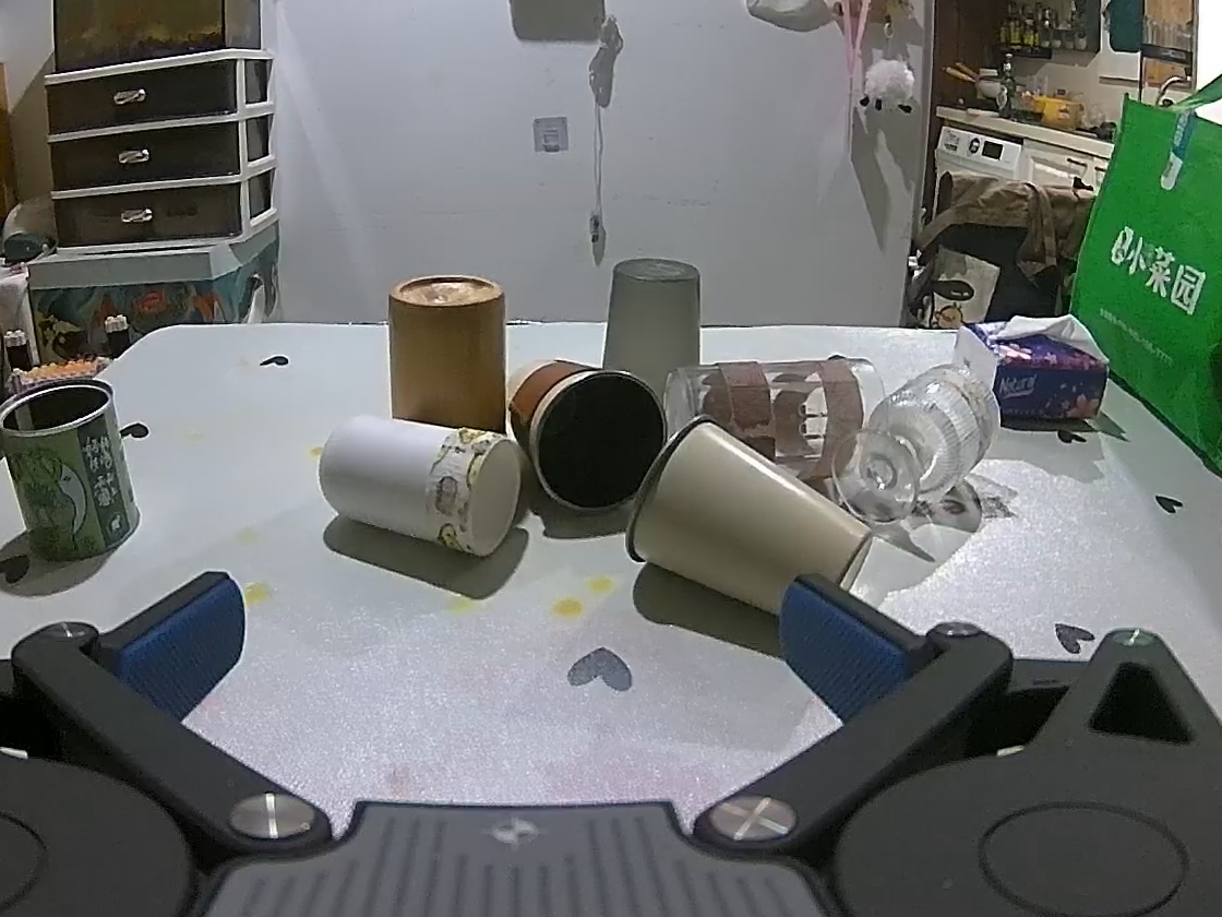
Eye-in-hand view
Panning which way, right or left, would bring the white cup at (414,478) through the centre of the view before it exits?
left

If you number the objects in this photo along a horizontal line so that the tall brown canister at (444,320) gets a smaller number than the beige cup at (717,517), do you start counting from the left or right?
left

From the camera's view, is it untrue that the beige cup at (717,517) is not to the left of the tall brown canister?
no

